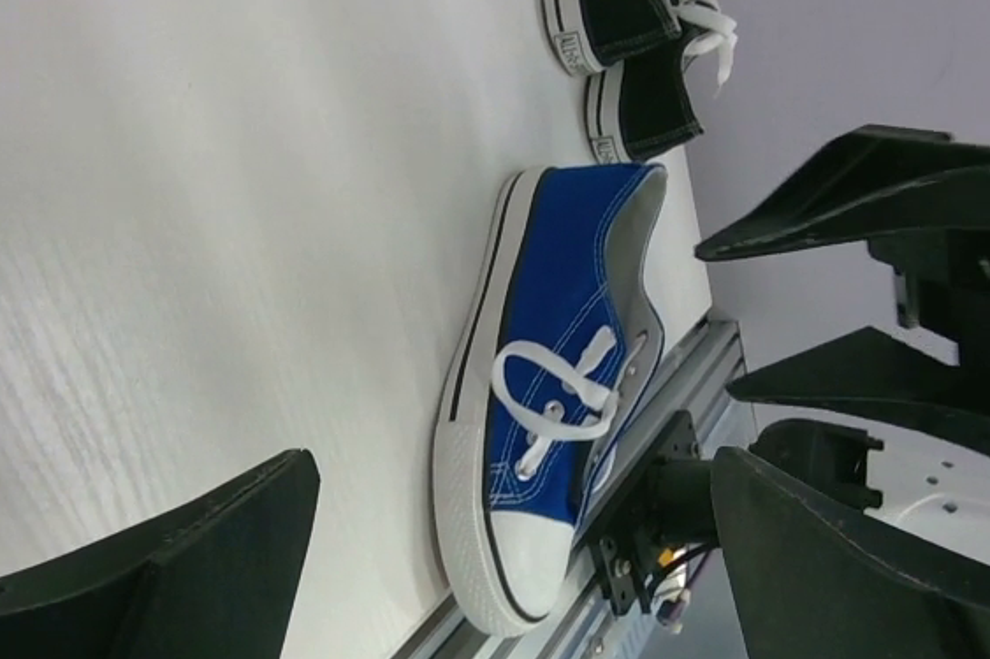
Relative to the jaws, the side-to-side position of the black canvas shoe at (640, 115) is 8.5 centimeters right.
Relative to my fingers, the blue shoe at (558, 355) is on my right.
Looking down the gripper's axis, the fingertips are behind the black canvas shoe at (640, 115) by 35.0 centimeters.
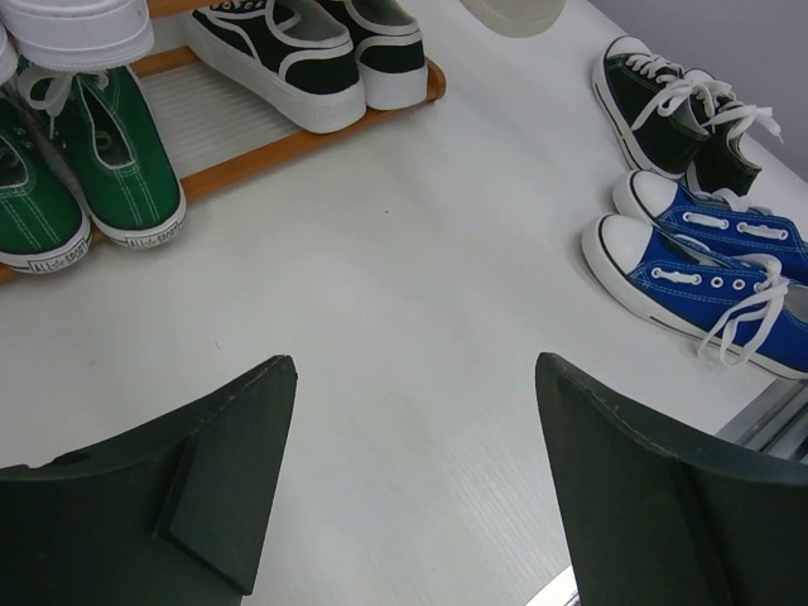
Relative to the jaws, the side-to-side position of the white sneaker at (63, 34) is 18.9 centimeters left.
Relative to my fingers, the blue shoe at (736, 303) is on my right.
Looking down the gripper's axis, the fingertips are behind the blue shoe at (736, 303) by 20.5 centimeters.
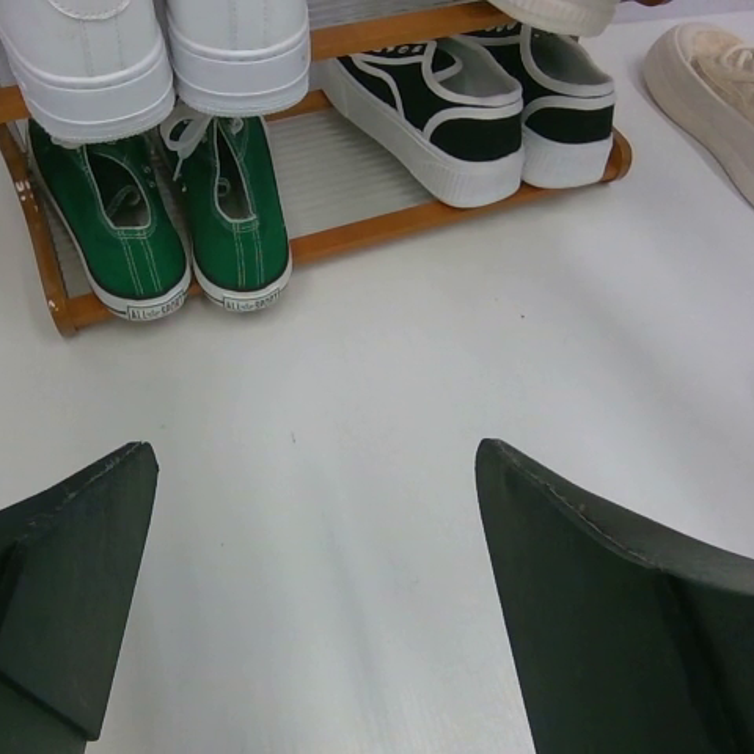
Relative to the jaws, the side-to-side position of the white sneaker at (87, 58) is 10.4 centimeters left.
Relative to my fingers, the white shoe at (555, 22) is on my right.
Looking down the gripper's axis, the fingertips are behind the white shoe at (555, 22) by 30.8 centimeters.
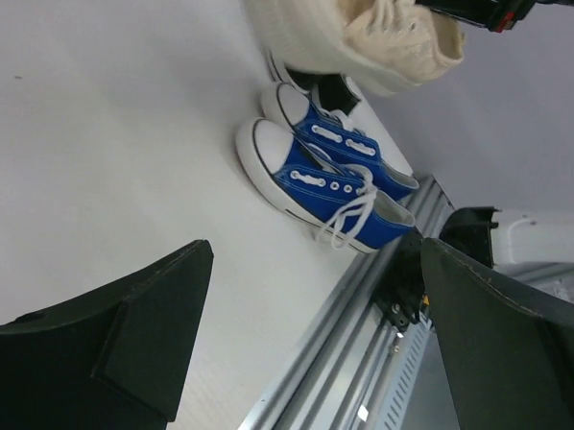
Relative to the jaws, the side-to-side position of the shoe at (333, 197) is 2.2 centimeters right.
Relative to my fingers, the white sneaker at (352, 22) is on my right.
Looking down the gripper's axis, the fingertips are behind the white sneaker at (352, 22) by 19.0 centimeters.
